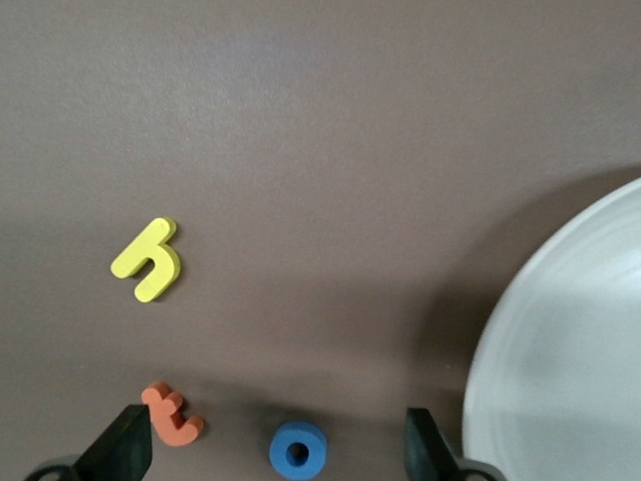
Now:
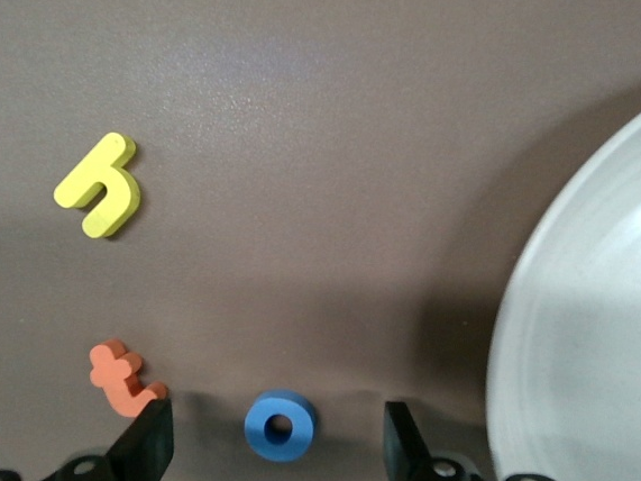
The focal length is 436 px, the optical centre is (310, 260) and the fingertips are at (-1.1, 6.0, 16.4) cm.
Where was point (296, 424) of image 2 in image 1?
[311, 449]
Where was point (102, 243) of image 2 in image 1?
[150, 305]
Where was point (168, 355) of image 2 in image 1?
[206, 394]
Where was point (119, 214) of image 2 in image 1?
[164, 282]
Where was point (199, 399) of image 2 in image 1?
[232, 431]
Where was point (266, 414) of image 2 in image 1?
[287, 442]
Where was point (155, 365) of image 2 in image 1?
[194, 403]
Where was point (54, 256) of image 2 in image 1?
[111, 317]
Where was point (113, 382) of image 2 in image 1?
[161, 418]
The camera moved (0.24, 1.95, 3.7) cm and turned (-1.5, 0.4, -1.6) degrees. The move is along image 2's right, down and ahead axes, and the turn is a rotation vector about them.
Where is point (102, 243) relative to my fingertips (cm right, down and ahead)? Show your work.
Match in image 1: (150, 305)
Lens distortion: small
Corrected for the turn = (150, 305) rotated by (1.5, -0.4, 1.6) degrees = (146, 289)
Disparity in y = 289 - 243 = 46 px
Pixels from centre = 289 - 260 = 29 px
Depth = (focal length * move down - pixels from centre * move ahead) / disparity = (436 * 1.95 - 29 * 3.7) / 46 = (850.2 - 107.3) / 46 = 742.9 / 46 = 16.1 cm
Right of the camera = (x - centre x) * depth / focal length = (102 - 310) * 16.1 / 436 = -7.7 cm
Down from the camera = (y - centre y) * depth / focal length = (243 - 260) * 16.1 / 436 = -0.6 cm
From the fingertips = (right, down, depth) - fingertips = (-7.7, -0.6, 16.1) - (-1.1, 6.0, 16.4) = (-6.6, -6.6, -0.3) cm
If I closed now, would that point be between the fingertips? no
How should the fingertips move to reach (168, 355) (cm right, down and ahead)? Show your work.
Match in image 1: (206, 394)
Lens distortion: small
Corrected for the turn = (206, 394) rotated by (1.5, -0.4, 1.6) degrees = (200, 379)
Disparity in x = 200 - 168 = 32 px
Pixels from centre = 200 - 310 = -110 px
Depth = (focal length * move right - pixels from centre * move ahead) / disparity = (436 * 0.24 - (-110) * 3.7) / 32 = (104.64 - (-407)) / 32 = 511.64 / 32 = 16.0 cm
Right of the camera = (x - centre x) * depth / focal length = (168 - 310) * 16.0 / 436 = -5.2 cm
Down from the camera = (y - centre y) * depth / focal length = (355 - 260) * 16.0 / 436 = 3.5 cm
From the fingertips = (right, down, depth) - fingertips = (-5.2, 3.5, 16.0) - (-1.1, 6.0, 16.4) = (-4.1, -2.5, -0.4) cm
If I closed now, would that point be between the fingertips? no
